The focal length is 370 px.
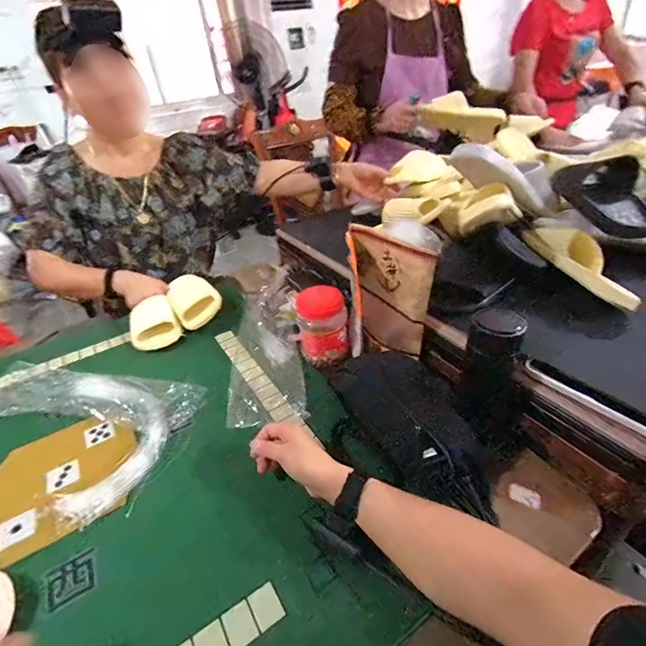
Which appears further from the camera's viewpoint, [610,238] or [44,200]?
[44,200]

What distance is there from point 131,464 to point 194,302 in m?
0.404

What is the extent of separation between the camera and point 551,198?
2.317ft

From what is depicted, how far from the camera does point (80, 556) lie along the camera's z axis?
0.470 metres

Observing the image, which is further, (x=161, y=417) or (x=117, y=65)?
(x=117, y=65)

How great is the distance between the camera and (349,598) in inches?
15.79

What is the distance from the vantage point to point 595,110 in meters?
1.745

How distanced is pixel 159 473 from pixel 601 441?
0.597 meters

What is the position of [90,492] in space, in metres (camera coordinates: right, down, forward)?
(-0.322, 0.234, 0.518)

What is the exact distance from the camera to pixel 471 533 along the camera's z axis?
40.3 cm

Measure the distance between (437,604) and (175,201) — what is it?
3.229ft

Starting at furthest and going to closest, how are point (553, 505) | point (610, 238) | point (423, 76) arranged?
point (423, 76) > point (610, 238) > point (553, 505)

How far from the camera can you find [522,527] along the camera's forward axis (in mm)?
461

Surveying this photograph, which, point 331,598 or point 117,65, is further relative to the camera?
point 117,65

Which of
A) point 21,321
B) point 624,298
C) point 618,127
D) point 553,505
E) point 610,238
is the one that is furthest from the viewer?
point 21,321

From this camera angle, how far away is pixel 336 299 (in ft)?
2.291

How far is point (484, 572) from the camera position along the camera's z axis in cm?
38.2

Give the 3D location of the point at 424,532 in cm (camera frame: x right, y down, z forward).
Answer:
(11.4, 23.5, 41.8)

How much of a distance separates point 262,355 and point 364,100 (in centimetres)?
79.9

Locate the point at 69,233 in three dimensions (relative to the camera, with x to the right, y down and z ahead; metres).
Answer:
(-0.602, -0.213, 0.890)

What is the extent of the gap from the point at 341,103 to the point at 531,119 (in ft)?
1.739

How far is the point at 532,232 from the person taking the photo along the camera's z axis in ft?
2.257

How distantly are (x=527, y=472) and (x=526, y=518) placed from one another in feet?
0.190
